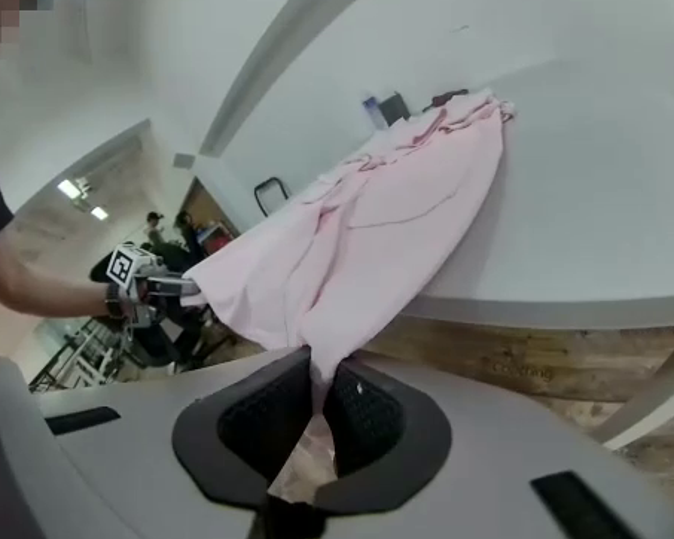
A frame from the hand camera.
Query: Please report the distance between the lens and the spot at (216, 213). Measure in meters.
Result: Maybe 3.084 m.
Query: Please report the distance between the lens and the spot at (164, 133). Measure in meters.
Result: Maybe 1.599 m.
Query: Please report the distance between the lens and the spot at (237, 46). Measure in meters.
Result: Maybe 0.776 m.
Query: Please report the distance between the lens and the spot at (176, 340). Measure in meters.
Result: Maybe 1.167 m.
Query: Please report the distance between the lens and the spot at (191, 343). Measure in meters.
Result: Maybe 1.305 m.
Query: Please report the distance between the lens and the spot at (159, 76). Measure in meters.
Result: Maybe 1.200 m.
